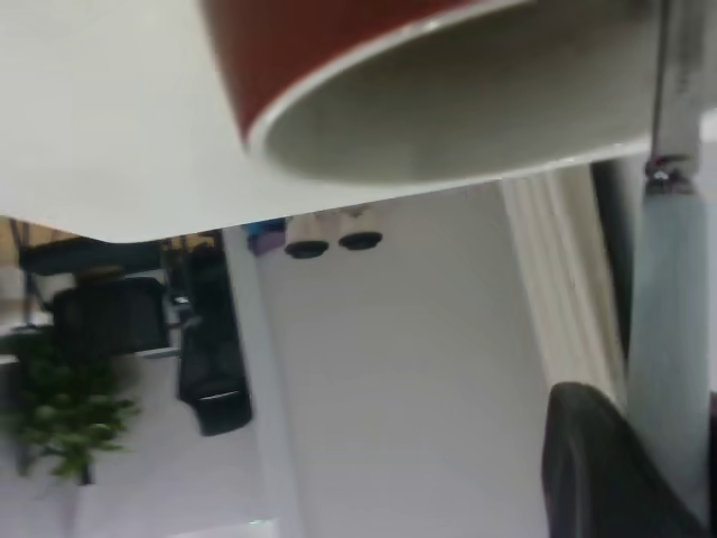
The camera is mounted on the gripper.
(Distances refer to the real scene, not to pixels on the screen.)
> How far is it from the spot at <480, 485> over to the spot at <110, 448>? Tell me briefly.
Just about 4.23 m.
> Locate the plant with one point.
<62, 416>
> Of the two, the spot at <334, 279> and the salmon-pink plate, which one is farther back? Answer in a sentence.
I don't see any salmon-pink plate in this image.
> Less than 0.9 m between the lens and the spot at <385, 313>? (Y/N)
N
